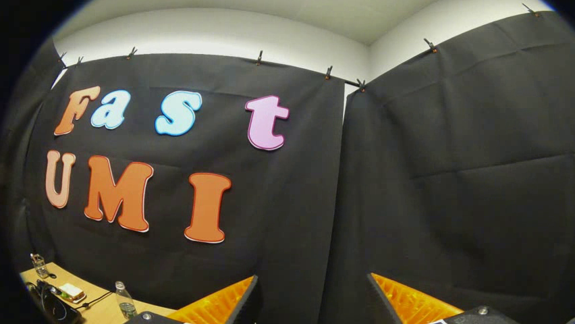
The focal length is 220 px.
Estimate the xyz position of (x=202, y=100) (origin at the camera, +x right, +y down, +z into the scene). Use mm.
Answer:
(-359, -293, 811)

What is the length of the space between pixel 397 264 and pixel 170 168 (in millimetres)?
852

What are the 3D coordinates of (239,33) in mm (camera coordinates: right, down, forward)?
(-543, -1548, 1835)

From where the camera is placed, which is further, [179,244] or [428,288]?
[179,244]

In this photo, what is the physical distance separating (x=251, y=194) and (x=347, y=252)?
44.7 centimetres

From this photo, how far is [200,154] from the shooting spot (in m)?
0.751

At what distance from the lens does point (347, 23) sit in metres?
1.915

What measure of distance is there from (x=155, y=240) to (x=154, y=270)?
0.153m

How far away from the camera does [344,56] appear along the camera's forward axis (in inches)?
79.92

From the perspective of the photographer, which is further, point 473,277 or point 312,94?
point 312,94

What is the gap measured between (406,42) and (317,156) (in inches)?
66.52

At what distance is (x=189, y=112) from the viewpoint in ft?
2.560

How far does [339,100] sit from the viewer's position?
3.234ft

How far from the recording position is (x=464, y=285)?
0.926 ft

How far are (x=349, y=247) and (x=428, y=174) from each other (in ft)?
1.412

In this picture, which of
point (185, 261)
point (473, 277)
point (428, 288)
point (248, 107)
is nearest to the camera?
point (473, 277)

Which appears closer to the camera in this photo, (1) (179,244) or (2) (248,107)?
(1) (179,244)

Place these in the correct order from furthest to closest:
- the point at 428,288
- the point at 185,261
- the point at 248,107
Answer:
the point at 248,107
the point at 185,261
the point at 428,288

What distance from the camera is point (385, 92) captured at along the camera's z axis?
80.7cm

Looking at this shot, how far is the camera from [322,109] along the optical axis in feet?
3.114

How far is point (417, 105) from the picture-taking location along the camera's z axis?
614 mm

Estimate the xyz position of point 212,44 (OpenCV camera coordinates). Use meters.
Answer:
(-0.781, -1.355, 1.753)

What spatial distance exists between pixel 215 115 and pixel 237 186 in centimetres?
33.1
